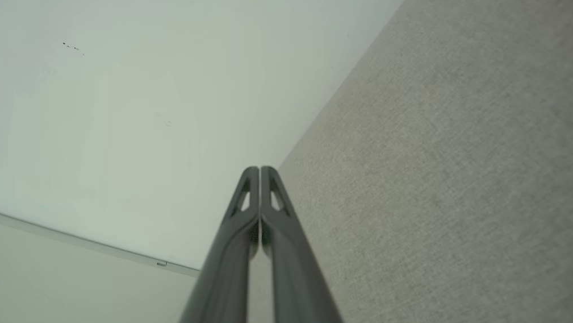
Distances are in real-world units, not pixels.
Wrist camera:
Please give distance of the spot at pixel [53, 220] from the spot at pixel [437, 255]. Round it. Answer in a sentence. The 3D distance between the spot at pixel [53, 220] and the spot at pixel [437, 255] comes to 107 cm.
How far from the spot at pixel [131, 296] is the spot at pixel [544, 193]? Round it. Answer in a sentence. The 3D distance between the spot at pixel [544, 193] and the spot at pixel [131, 296] comes to 117 cm.
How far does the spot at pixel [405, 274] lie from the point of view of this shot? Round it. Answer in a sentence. Along the camera's viewing axis, the spot at pixel [405, 274] is 20 cm out.
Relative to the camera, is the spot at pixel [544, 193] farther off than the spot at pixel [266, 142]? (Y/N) N.
